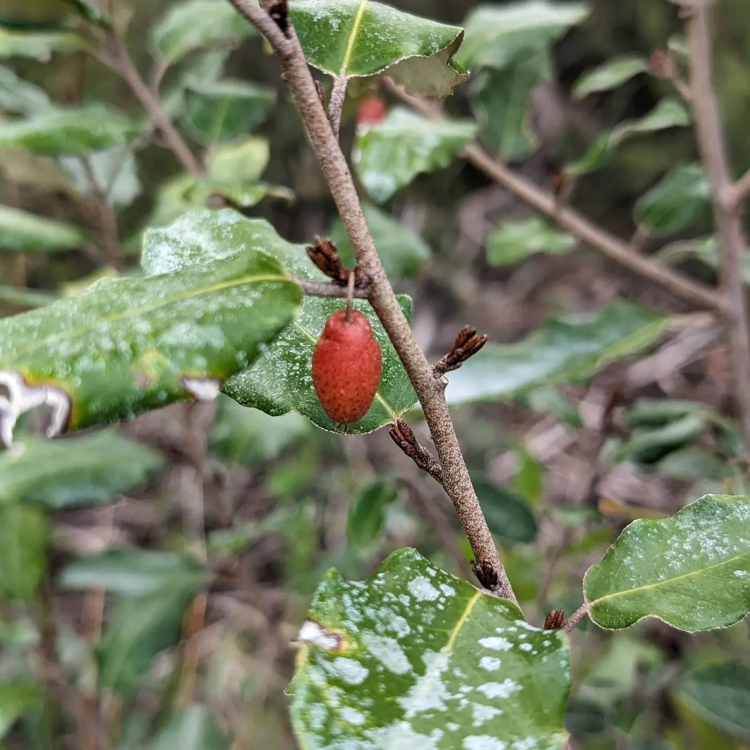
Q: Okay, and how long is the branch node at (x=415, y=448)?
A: 1.1 cm
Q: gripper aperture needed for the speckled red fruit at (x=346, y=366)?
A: 0.9 cm
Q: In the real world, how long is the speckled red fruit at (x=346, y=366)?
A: 1.5 cm
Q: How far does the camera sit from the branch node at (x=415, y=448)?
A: 13.6 cm
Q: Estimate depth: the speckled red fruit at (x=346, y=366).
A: 12.8 cm
